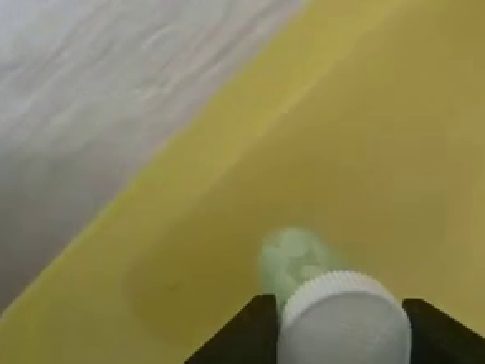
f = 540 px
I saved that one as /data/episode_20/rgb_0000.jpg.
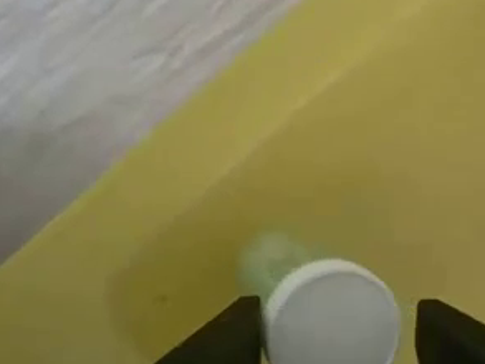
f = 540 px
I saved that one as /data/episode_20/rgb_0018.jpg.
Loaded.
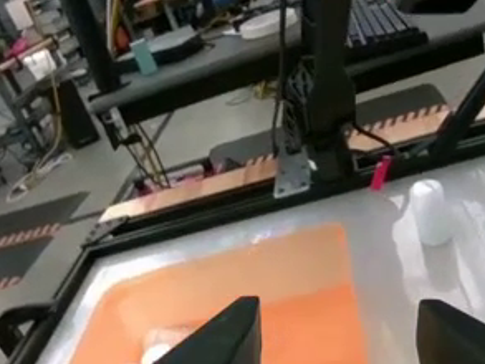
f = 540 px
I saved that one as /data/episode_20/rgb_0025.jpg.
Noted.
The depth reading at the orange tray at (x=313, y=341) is 18.2 in.
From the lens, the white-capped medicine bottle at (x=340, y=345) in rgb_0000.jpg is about 3.5 in away.
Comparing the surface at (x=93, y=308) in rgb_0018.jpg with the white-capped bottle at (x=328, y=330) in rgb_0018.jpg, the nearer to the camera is the white-capped bottle at (x=328, y=330) in rgb_0018.jpg.
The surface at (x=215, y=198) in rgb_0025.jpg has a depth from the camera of 30.4 in.
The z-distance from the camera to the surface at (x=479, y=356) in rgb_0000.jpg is 2.9 in.
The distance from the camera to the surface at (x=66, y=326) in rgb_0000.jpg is 7.6 in.
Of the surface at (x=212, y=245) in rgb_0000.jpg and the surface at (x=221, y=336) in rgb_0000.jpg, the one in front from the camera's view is the surface at (x=221, y=336) in rgb_0000.jpg.
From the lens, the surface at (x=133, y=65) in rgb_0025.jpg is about 43.4 in away.
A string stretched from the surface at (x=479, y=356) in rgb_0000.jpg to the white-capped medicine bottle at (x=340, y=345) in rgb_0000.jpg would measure 0.9 in.
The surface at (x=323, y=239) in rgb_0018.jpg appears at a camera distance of 6.1 in.
